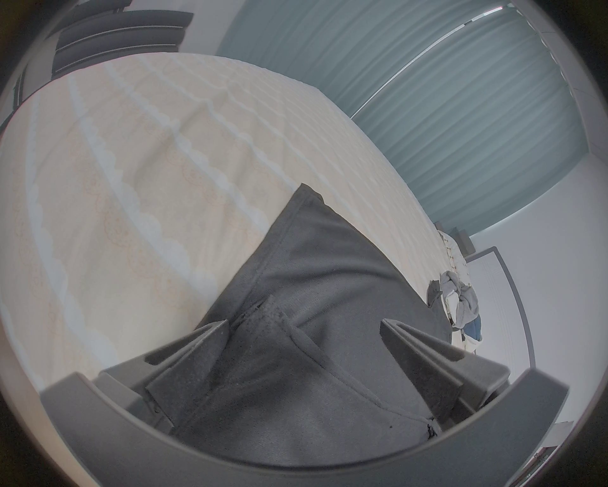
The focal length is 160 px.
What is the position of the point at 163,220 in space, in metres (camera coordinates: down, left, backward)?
(-0.017, 0.102, -0.097)

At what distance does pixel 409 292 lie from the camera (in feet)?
0.90

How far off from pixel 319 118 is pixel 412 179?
127.1 centimetres

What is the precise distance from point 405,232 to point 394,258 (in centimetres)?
19.4

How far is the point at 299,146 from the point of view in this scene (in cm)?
26.5

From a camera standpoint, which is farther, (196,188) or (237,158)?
(237,158)

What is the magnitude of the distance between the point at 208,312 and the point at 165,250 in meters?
0.05

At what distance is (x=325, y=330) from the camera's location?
13.2cm

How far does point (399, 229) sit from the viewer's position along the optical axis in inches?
16.12

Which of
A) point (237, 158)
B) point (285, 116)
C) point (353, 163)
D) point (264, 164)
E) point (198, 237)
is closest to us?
point (198, 237)

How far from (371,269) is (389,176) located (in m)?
0.66

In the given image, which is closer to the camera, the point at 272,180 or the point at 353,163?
the point at 272,180

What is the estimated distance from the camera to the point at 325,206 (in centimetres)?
21.8

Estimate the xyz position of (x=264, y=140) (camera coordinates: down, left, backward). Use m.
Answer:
(-0.151, 0.057, -0.211)

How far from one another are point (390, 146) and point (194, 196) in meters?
1.57

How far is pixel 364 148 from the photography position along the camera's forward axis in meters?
0.64

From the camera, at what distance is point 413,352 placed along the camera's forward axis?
5.4 cm

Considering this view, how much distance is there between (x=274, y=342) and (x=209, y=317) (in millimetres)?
47

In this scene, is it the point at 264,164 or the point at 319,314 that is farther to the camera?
the point at 264,164

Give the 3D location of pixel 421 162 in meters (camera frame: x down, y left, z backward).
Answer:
(-0.715, -1.035, -1.146)

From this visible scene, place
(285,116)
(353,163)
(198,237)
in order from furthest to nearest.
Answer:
(353,163) → (285,116) → (198,237)

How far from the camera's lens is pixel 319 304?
140 millimetres

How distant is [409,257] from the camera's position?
1.206 ft
